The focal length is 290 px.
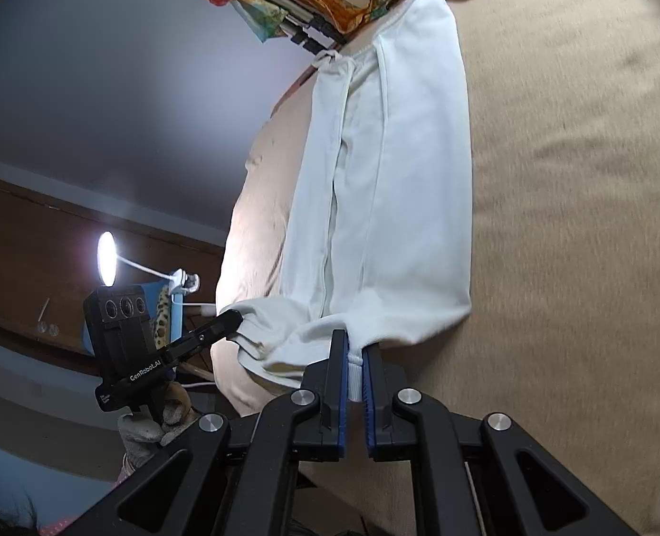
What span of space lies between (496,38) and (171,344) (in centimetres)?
35.2

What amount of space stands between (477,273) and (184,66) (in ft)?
2.406

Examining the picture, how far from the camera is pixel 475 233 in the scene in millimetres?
142

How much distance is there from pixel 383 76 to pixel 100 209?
172.6cm

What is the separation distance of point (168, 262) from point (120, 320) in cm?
145.4

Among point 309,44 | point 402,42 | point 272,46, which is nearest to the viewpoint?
point 402,42

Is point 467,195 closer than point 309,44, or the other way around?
point 467,195

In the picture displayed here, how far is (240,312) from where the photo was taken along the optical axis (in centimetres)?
24.4

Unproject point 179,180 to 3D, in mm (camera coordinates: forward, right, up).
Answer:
(1121, -658, 376)

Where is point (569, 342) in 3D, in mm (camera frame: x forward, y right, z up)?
(92, 102, -32)

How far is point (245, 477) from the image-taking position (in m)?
0.050

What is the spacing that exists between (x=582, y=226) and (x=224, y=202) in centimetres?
140.1

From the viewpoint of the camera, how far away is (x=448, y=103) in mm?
171

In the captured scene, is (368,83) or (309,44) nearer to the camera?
(368,83)

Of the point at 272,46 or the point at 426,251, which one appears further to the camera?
the point at 272,46

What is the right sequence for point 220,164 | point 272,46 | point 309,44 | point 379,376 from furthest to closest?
1. point 220,164
2. point 272,46
3. point 309,44
4. point 379,376

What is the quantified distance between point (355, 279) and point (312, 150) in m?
0.192

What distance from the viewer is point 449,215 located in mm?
157

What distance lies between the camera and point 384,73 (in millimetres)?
237

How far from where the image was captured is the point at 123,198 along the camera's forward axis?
4.341 feet

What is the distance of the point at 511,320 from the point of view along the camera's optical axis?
116 mm

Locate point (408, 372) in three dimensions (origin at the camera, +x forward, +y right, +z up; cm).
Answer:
(15.6, 4.4, -6.0)

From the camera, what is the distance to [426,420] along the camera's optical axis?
6.7cm
